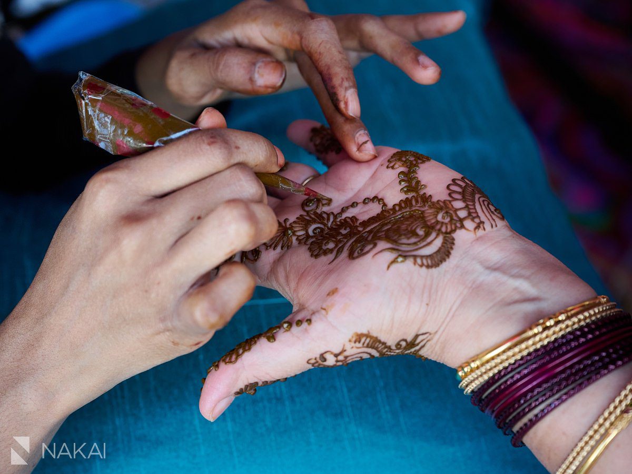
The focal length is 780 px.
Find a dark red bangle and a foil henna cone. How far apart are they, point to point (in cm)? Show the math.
Dark red bangle: at (536, 358), depth ≈ 30.2 cm
Foil henna cone: at (142, 126), depth ≈ 31.1 cm
Difference in the image plane ≈ 17.9 cm
Depth difference = 31.1 − 30.2 = 0.9 cm
Straight-line distance = √(difference in the image plane² + depth difference²) = √(17.9² + 0.9²) = 17.9 cm
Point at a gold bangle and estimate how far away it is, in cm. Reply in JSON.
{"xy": [533, 344], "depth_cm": 30.2}
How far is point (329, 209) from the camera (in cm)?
36.7
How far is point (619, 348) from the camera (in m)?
0.302
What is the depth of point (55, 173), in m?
0.449
